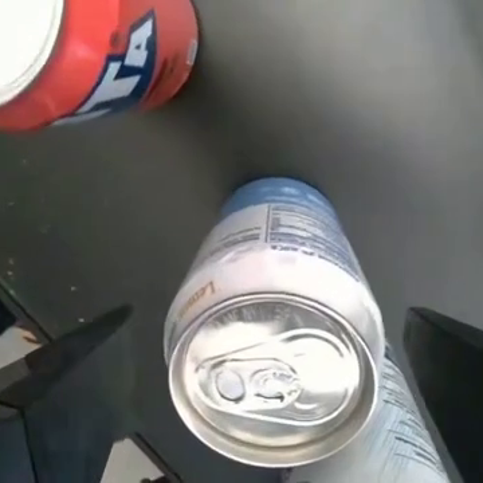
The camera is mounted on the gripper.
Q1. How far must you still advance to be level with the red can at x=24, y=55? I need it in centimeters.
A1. 0.7 centimeters

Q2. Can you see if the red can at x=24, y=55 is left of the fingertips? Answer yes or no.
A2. yes

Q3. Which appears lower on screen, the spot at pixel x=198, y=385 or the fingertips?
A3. the spot at pixel x=198, y=385

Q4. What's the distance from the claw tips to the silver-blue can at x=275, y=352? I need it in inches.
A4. 0.5 inches

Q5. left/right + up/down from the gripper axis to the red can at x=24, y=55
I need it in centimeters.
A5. 5.6 centimeters to the left / 6.2 centimeters up

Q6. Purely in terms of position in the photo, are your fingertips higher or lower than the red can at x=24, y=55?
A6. lower

